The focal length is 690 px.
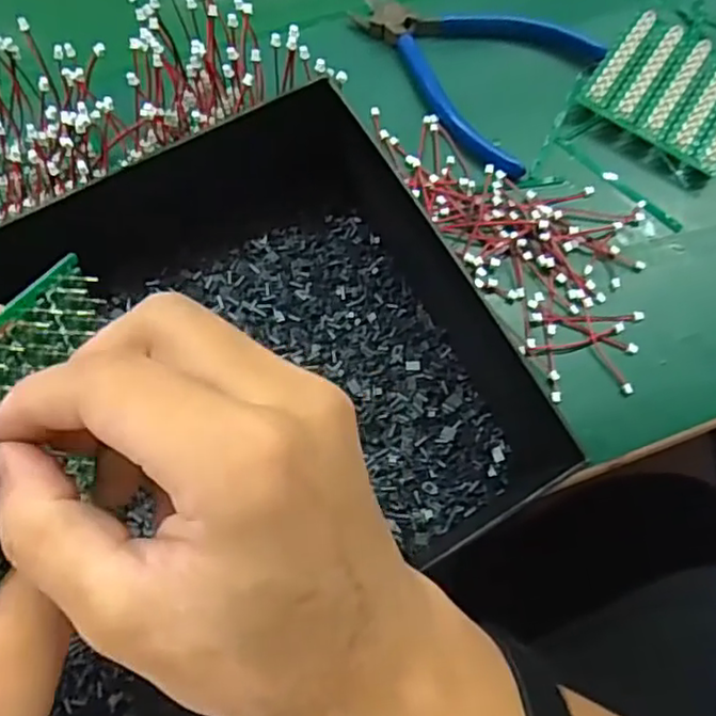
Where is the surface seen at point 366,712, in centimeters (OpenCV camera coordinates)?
(0.2, 8.3, 16.2)

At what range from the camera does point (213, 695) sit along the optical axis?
0.152 metres

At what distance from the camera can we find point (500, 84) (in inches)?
16.68

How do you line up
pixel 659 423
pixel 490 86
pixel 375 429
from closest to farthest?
pixel 375 429 < pixel 659 423 < pixel 490 86

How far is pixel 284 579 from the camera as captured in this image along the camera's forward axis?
14.2 cm

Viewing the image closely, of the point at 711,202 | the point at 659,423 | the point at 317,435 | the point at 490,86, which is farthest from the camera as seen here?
the point at 490,86

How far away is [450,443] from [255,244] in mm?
123

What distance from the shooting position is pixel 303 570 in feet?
0.471

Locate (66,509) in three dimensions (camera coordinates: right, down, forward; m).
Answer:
(-0.067, 0.035, 0.159)

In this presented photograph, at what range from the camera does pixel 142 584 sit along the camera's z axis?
14.9cm

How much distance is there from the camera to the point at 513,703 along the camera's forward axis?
0.624 feet

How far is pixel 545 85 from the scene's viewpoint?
0.419 m

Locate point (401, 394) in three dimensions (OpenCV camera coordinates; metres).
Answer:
(0.019, 0.015, 0.295)

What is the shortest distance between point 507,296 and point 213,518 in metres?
0.249

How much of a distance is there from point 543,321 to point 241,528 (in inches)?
9.76

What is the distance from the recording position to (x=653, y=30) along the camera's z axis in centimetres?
40.8

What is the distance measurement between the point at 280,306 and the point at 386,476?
3.39 inches

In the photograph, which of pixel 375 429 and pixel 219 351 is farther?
pixel 375 429

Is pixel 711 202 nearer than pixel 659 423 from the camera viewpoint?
No

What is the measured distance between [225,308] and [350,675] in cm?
17.7

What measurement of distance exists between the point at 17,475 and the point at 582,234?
300 mm

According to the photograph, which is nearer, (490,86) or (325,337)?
(325,337)

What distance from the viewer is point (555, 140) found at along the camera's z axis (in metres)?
0.392
